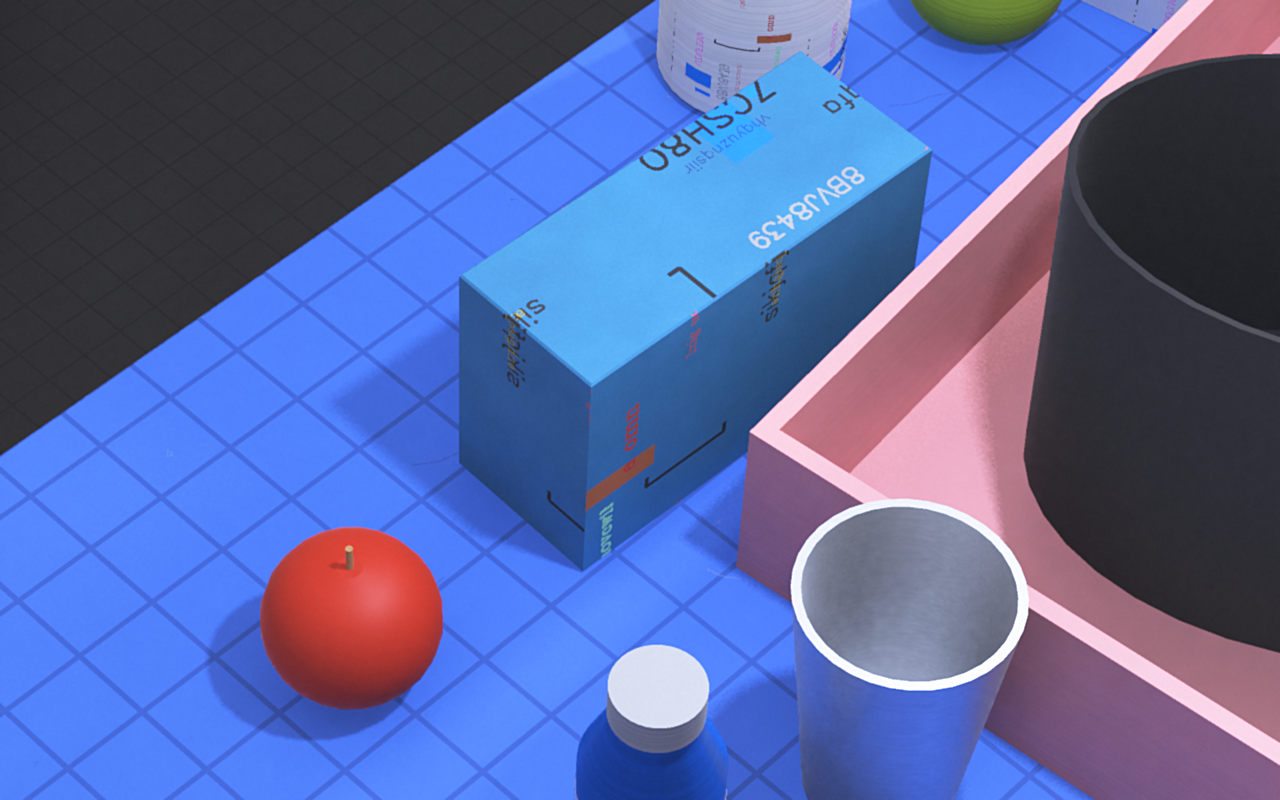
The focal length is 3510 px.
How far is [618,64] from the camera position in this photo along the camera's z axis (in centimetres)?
138.6

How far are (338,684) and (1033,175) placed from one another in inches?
12.30

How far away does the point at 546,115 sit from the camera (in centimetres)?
136.6

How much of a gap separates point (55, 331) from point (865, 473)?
129.3cm

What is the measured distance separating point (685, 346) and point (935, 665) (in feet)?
0.443

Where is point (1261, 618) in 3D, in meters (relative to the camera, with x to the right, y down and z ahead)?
(0.199, 0.070, 1.126)

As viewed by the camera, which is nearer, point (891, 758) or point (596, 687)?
point (891, 758)

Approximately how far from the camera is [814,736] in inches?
44.34

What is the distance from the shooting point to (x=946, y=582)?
3.724 feet

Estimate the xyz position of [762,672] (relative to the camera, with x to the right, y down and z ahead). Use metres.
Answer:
(0.042, 0.093, 1.201)

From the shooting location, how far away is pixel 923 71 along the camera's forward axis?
54.72 inches

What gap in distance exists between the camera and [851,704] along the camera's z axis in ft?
3.574

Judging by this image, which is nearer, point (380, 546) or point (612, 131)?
point (380, 546)

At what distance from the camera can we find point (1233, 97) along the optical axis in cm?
122.9

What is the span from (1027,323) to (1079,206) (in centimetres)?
17.9

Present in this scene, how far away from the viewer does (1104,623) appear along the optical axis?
1.216 m

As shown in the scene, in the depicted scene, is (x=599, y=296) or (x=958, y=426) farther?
(x=958, y=426)

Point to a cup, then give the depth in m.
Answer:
(900, 625), 1.155 m
